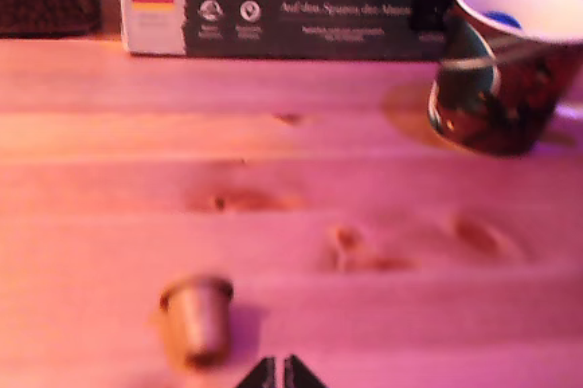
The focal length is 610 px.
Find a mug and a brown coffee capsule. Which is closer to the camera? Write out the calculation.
Mug: at (523, 35), depth ~ 30.9 cm
Brown coffee capsule: at (194, 304), depth ~ 23.5 cm
Comparison: 23.5 < 30.9
Closer to the camera: brown coffee capsule
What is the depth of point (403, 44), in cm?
43.5
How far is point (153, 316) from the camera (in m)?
0.26
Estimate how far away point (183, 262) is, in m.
0.28
